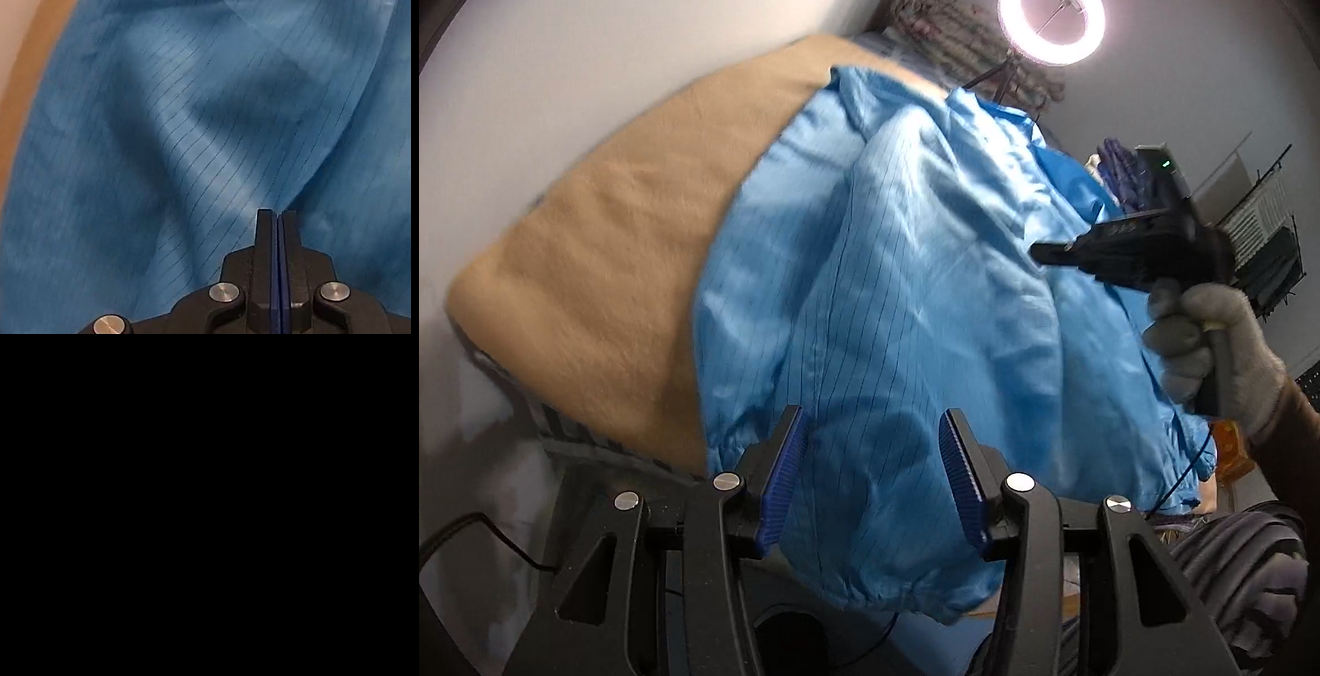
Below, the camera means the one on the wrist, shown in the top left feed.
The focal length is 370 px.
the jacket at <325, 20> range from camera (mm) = 134
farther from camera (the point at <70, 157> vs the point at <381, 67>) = point at <70, 157>
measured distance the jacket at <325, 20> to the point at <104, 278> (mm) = 151
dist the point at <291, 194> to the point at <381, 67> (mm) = 57
